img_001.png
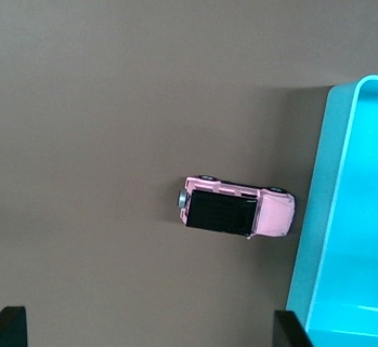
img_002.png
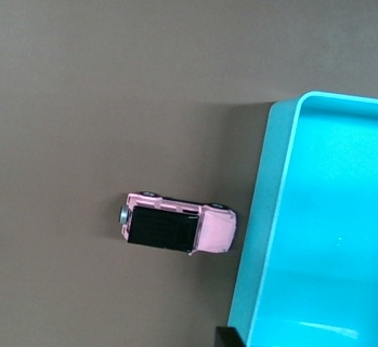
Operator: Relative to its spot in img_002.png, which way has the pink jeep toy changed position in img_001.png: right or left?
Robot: Right
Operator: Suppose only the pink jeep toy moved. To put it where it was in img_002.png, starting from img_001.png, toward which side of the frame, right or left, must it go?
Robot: Left
